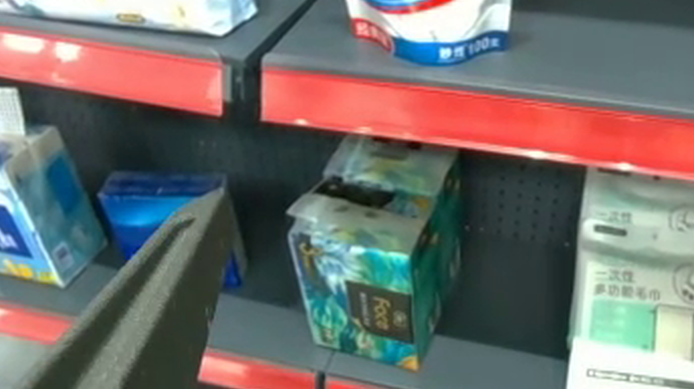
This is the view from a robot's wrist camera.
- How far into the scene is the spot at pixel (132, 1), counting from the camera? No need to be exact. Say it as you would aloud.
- fifty-five centimetres
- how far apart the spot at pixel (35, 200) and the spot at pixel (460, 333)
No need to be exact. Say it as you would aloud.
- fifty-three centimetres
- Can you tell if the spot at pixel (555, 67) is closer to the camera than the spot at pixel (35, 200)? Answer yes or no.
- yes
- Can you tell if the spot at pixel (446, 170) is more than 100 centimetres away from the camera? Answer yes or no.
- no
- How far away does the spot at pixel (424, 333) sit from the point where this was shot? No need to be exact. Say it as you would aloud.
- seventy-four centimetres
